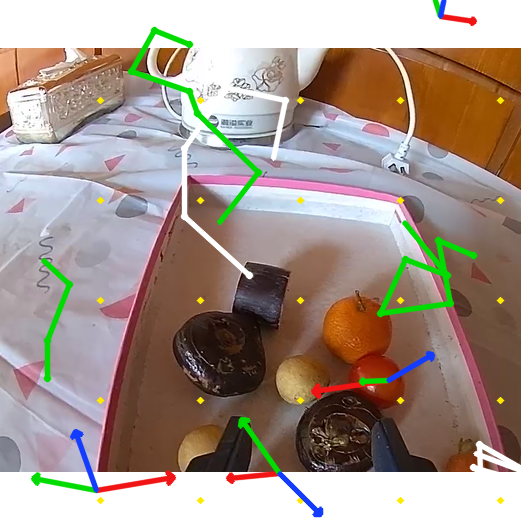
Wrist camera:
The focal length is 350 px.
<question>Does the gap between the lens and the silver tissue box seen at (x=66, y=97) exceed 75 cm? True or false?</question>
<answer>False.</answer>
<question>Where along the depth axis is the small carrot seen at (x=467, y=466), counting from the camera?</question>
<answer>12.6 cm.</answer>
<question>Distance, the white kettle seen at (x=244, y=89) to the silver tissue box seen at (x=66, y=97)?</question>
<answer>26.8 cm.</answer>
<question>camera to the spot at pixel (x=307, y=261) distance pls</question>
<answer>25.3 cm.</answer>
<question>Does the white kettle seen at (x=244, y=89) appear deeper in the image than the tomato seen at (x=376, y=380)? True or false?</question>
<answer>True.</answer>
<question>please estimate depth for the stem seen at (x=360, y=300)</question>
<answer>18.2 cm.</answer>
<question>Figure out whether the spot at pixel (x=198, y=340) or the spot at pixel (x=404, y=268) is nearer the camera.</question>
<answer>The spot at pixel (x=198, y=340).</answer>
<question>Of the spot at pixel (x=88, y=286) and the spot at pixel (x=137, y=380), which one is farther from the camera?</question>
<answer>The spot at pixel (x=88, y=286).</answer>
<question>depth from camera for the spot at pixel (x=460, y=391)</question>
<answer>16.7 cm.</answer>
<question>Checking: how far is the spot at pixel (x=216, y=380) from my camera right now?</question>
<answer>15.2 cm.</answer>
